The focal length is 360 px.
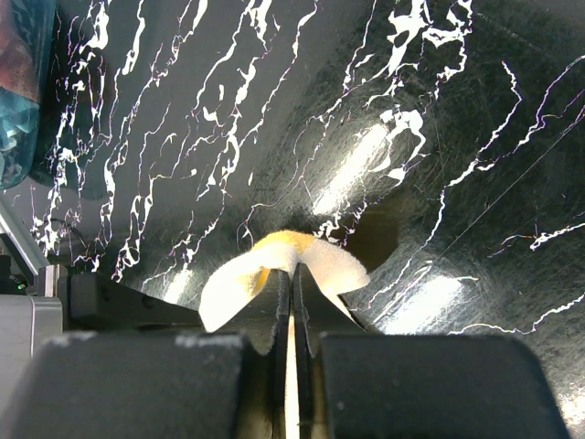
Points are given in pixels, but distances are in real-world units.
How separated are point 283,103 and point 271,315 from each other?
18.3 centimetres

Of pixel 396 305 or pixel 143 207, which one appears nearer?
pixel 396 305

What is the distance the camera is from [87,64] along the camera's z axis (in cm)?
35.0

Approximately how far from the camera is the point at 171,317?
21.2 centimetres

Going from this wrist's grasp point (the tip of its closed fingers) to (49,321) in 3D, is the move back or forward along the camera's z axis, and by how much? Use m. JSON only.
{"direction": "back", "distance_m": 0.031}

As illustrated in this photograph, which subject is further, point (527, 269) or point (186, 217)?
point (186, 217)

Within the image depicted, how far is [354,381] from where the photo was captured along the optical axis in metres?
0.031

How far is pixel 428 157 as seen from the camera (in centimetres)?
19.8

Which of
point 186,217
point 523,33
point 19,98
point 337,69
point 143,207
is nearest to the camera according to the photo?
point 523,33

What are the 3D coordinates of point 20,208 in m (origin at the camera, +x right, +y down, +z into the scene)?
(-0.369, -0.019, 0.474)

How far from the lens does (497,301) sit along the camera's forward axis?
7.47 inches

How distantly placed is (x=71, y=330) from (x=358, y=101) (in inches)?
7.59

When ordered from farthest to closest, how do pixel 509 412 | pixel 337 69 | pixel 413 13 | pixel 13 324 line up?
pixel 337 69
pixel 413 13
pixel 13 324
pixel 509 412

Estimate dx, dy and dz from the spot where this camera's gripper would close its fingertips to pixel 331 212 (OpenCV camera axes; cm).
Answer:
(2.5, -2.6, 8.5)

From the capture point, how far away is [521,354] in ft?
0.108

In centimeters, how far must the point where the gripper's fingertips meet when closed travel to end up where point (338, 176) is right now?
9.7

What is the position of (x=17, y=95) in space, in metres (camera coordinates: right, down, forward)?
(-0.289, -0.133, 0.367)

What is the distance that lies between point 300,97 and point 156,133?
14.6cm

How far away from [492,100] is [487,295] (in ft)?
0.335

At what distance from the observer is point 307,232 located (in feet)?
0.806

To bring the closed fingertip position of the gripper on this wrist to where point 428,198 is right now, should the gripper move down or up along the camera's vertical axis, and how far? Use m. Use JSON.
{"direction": "up", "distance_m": 0.033}

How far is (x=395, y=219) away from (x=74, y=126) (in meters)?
0.352

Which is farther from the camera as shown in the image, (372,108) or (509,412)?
(372,108)

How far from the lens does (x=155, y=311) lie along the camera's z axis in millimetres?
205

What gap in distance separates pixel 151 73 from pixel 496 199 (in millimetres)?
282

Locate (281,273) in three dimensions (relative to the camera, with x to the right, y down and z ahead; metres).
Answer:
(-0.005, 0.018, 0.129)

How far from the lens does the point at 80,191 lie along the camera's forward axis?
389 millimetres
